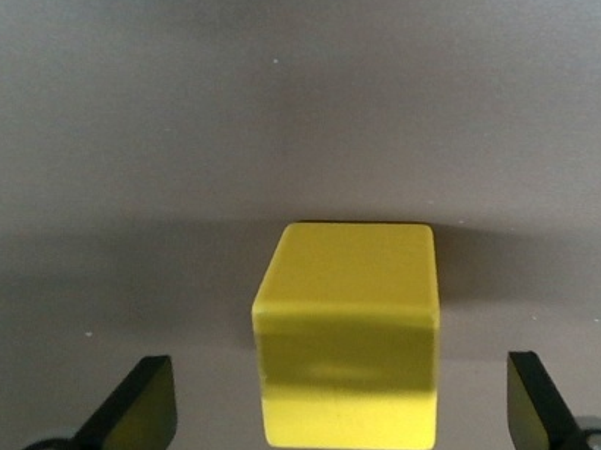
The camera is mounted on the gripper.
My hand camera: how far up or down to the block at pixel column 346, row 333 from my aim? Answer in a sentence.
In the gripper's frame, the block at pixel column 346, row 333 sits relative to its pointing line, up or down, at 0.014 m up.
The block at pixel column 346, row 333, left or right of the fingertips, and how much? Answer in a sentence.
To line the gripper up with the block at pixel column 346, row 333, it needs to move 0.002 m right.
